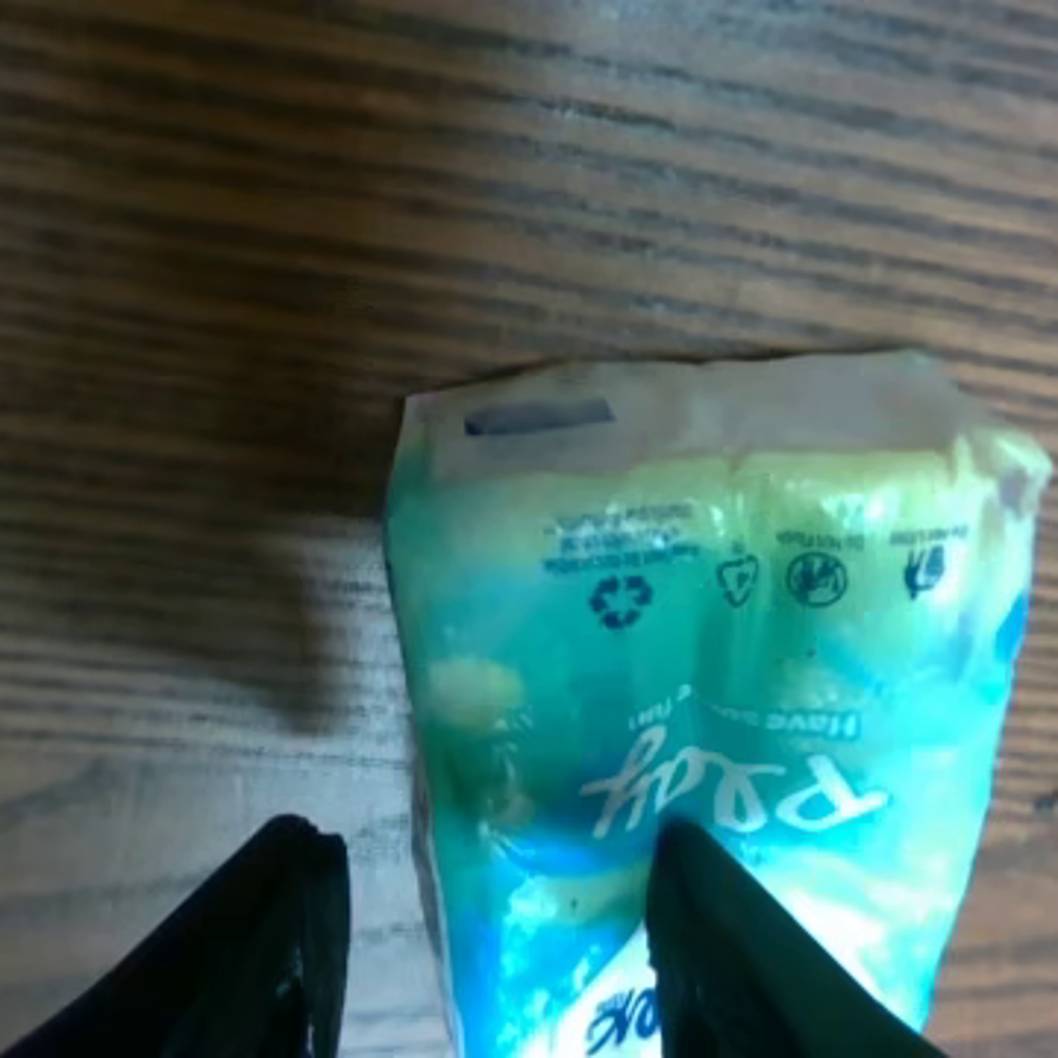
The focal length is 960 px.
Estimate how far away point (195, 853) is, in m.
0.11
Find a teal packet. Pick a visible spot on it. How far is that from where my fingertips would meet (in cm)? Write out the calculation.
Where the fingertips would meet: at (481, 869), depth: about 9.5 cm
Teal packet: at (712, 545), depth: about 7.8 cm
Ahead = object depth - fingertip depth = 7.8 - 9.5 = -1.7 cm
Right of the fingertips: about 1.9 cm
Down from the fingertips: about -3.3 cm
Distance = sqrt(ahead^2 + right^2 + down^2) = sqrt((-1.7)^2 + 1.9^2 + (-3.3)^2) = 4.2 cm
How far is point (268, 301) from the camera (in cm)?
8.7
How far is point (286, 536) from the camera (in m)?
0.10
